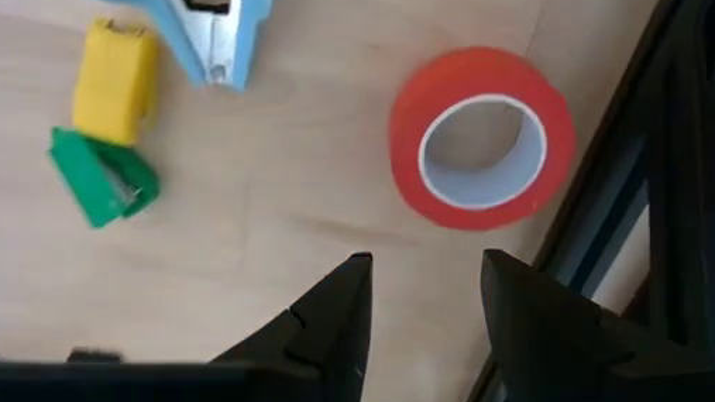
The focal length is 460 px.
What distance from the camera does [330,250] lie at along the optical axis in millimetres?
210

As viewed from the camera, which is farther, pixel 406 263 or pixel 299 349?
pixel 406 263

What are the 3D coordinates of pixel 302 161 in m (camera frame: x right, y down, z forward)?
(-0.022, -0.016, 0.185)

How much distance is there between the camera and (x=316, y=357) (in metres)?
0.059

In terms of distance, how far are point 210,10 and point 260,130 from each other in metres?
0.049

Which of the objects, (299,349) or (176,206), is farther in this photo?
(176,206)

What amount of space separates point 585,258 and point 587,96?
2.61 inches

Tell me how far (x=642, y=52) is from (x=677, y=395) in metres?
0.136

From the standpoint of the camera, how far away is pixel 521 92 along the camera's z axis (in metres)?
0.139

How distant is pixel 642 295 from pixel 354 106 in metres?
0.151

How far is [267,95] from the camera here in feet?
0.559

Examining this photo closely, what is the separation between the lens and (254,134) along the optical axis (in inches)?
7.09

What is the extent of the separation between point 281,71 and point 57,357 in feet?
0.741

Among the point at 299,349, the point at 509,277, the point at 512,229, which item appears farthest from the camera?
the point at 512,229

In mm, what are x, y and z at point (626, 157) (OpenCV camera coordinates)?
(95, -15, 155)

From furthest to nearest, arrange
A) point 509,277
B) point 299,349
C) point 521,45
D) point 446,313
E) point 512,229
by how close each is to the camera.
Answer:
point 446,313
point 512,229
point 521,45
point 509,277
point 299,349

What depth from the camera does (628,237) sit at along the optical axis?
7.03 inches

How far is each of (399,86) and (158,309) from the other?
17.2 centimetres

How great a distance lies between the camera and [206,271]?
0.224 m

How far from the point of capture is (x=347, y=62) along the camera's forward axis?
16.1 centimetres

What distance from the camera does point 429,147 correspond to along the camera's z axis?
0.580ft

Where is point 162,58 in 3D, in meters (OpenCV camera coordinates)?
(-0.070, -0.051, 0.166)

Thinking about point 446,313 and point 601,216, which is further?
point 446,313
